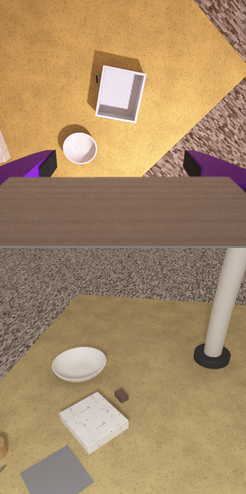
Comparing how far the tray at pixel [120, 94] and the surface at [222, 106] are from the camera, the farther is the surface at [222, 106].
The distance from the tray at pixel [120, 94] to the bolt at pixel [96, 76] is 2.8 inches.
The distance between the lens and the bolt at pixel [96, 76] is 16.8 inches.
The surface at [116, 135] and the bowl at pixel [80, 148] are 3.9 inches apart.
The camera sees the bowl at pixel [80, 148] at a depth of 18.6 inches.
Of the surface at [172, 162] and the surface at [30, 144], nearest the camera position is the surface at [30, 144].
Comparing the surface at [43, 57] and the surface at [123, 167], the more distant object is the surface at [123, 167].
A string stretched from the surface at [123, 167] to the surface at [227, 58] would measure 14.8 inches.
